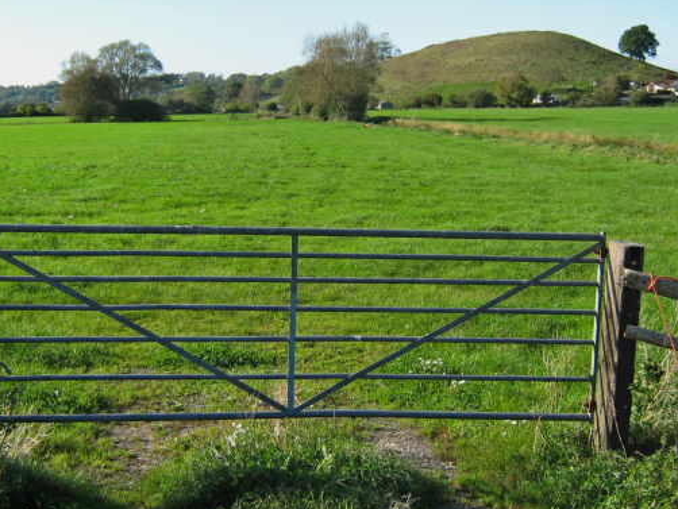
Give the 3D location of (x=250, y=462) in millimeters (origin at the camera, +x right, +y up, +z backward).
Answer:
(-608, -1428, -4623)

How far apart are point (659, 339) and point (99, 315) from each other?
712 centimetres

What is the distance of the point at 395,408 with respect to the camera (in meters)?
6.56

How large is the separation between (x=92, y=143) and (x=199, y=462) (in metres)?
42.4

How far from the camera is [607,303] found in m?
5.20

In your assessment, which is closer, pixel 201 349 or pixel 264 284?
pixel 201 349

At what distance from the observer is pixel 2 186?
73.9 feet

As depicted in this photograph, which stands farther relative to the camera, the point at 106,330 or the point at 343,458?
the point at 106,330

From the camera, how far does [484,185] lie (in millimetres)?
23978

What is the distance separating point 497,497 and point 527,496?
0.21 metres

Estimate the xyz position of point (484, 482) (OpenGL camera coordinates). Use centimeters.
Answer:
(107, -168, -496)

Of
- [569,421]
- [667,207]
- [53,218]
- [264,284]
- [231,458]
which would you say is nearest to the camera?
[231,458]

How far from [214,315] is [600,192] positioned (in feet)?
57.2

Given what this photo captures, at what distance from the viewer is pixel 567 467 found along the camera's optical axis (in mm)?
4996

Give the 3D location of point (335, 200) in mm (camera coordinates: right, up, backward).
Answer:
(-104, 1641, -20287)

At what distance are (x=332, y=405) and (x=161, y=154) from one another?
29.7 metres

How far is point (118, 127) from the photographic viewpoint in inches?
2703

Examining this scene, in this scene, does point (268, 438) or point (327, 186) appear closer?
point (268, 438)

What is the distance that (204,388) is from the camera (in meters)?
6.80

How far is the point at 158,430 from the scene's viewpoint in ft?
19.6

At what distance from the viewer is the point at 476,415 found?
527 centimetres

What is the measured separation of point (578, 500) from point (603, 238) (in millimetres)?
1939

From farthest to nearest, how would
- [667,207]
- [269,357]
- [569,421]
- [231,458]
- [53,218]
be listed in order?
[667,207], [53,218], [269,357], [569,421], [231,458]
